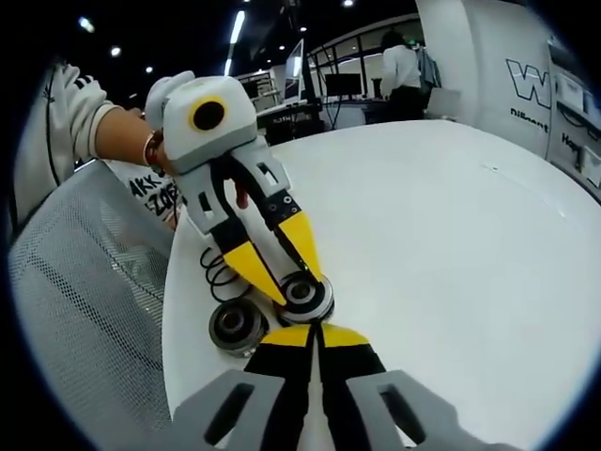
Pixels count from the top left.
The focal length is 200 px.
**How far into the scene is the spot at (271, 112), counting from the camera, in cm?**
57.1 cm

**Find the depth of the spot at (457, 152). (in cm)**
34.7 cm

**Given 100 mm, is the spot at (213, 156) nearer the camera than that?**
No

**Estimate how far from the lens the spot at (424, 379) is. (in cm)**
7.9 cm

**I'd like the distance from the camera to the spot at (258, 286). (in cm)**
12.1 cm

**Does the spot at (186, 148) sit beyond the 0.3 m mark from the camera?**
No

